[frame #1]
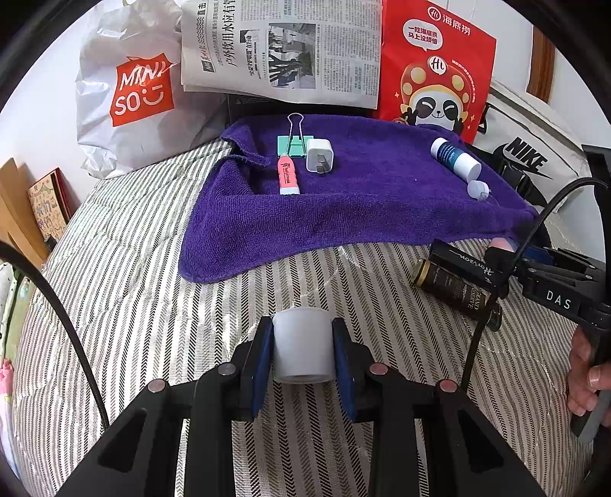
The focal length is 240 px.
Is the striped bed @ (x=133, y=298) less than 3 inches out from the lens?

nope

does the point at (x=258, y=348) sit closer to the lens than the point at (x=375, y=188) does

yep

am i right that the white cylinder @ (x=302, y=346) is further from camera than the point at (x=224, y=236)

nope

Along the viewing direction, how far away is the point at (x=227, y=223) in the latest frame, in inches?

~5 inches

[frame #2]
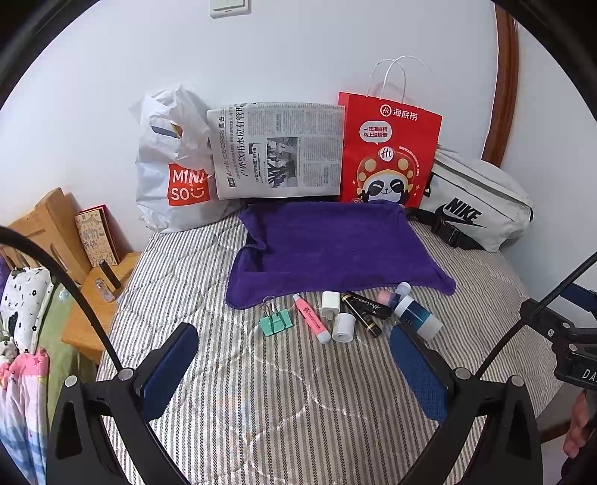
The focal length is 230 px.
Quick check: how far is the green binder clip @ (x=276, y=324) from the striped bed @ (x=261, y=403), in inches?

~4 inches

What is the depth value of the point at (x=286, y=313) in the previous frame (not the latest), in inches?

~4 inches

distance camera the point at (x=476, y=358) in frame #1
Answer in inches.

~4 inches

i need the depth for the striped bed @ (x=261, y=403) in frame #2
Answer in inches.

~9 inches

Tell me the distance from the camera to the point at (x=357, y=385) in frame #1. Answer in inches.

~3 inches

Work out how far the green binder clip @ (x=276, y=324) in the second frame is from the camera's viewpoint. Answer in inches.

~12 inches

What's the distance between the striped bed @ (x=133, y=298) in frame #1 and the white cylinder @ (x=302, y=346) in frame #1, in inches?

~5 inches

